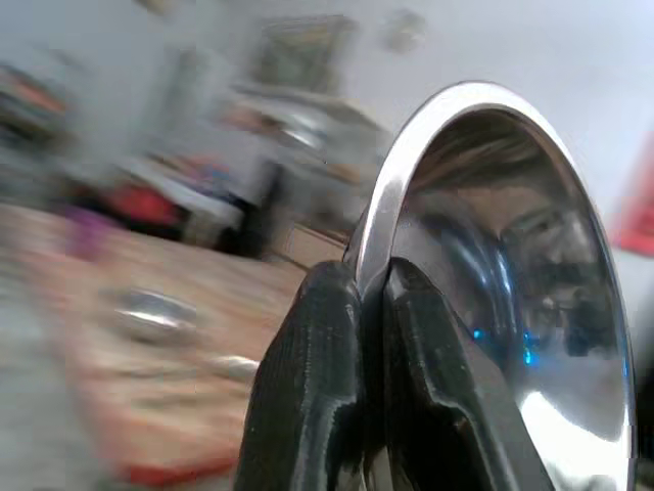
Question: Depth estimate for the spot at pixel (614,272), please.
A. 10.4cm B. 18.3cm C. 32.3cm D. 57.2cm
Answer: B.

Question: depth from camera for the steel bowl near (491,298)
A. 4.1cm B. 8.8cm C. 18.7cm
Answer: C.

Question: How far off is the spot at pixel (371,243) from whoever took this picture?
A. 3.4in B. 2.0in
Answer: A.

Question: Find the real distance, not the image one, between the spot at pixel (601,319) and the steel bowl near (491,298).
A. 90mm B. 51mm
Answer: B.

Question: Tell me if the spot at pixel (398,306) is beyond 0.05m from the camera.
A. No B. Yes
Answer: B.

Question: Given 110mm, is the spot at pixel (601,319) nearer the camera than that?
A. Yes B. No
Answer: B.

